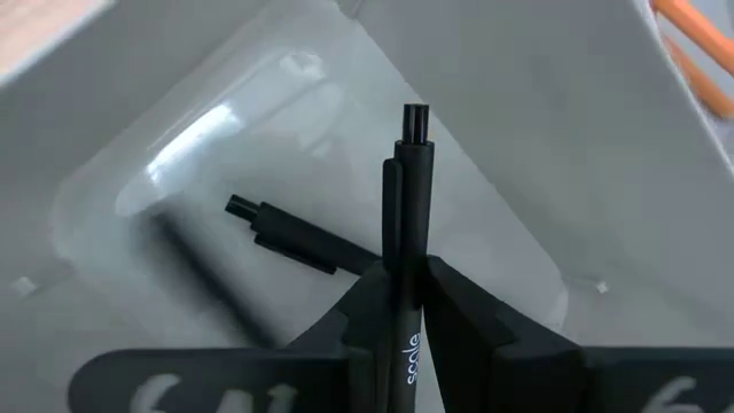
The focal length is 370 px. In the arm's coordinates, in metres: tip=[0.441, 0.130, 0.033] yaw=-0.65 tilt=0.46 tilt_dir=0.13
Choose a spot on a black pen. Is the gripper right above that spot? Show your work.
Black pen: pixel (410, 196)
Where the gripper would land: (370, 259)
Gap right in the picture ≈ -0.005 m, ignoring height (the point only appears right of the landing spot because of the viewpoint)
Gap up in the picture ≈ 0.024 m
Picture right, in the arm's axes = (cos(yaw), sin(yaw)) = (cos(-0.65), sin(-0.65)) = (0.796, -0.605)
Picture up, in the arm's axes = (-sin(yaw), cos(yaw)) = (0.605, 0.796)
Move = gap right × picture right + gap up × picture up = -0.005 × (0.796, -0.605) + 0.024 × (0.605, 0.796) = (0.011, 0.022) m
New position = tip + move = (0.441, 0.130) + (0.011, 0.022) = (0.452, 0.152) m
Distance to move = √(0.011² + 0.022²) = 0.025 m
Lined up (within 0.02 m)? 0.025 ≥ 0.02, so no
